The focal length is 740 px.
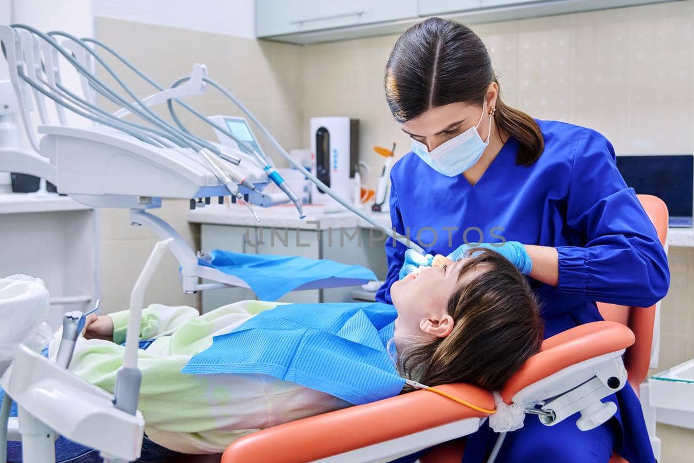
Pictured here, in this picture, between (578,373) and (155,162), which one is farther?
(155,162)

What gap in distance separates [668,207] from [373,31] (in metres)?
1.40

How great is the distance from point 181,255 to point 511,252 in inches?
32.9

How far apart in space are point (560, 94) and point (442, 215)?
131cm

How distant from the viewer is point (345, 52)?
3295 mm

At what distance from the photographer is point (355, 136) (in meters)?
3.23

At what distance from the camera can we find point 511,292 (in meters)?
1.21

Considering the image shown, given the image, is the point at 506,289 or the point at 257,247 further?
the point at 257,247

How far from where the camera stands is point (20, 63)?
143 cm

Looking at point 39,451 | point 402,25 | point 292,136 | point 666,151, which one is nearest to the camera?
point 39,451

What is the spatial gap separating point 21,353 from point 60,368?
45 mm

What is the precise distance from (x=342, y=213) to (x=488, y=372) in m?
1.60

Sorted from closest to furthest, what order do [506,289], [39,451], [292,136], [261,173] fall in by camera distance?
[39,451] → [506,289] → [261,173] → [292,136]

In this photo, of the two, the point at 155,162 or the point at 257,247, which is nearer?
the point at 155,162

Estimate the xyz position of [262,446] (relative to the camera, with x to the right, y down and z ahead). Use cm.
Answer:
(-10, 25, 87)

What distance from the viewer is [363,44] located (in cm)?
322

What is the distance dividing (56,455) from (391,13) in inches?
83.4

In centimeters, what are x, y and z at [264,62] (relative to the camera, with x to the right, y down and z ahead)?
(-36, -74, 329)

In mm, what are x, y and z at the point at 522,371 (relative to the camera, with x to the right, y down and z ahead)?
(255, 203, 1071)

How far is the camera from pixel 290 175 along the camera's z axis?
313 cm

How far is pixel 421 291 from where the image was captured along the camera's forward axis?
130 cm

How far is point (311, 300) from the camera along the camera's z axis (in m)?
2.57

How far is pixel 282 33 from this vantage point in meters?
3.14
